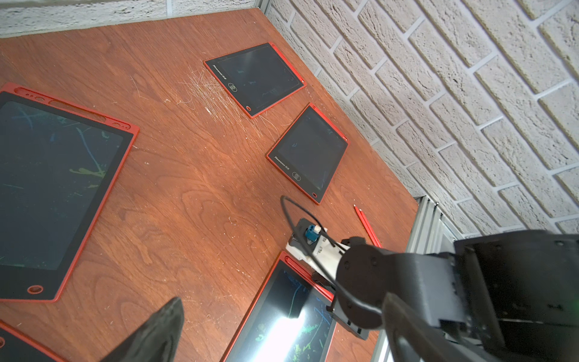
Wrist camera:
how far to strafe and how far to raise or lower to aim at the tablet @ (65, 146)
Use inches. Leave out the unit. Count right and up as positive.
(-11.1, 0.6)
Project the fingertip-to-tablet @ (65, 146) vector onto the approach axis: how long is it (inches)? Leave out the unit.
7.5
